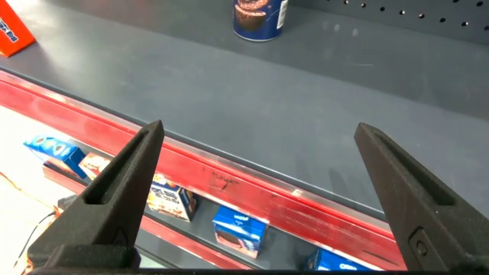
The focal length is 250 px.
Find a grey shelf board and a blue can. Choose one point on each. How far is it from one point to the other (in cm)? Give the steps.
Grey shelf board: at (270, 100), depth ≈ 27.6 cm
Blue can: at (258, 19), depth ≈ 31.5 cm
Gap across the image ≈ 10.9 cm
Depth gap = 31.5 - 27.6 = 3.9 cm
Total distance = √(gap across the image² + depth gap²) = √(10.9² + 3.9²) = 11.6 cm
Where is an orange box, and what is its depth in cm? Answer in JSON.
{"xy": [17, 38], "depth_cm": 30.7}
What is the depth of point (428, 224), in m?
0.07
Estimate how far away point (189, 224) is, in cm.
56.4
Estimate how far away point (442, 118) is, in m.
0.27
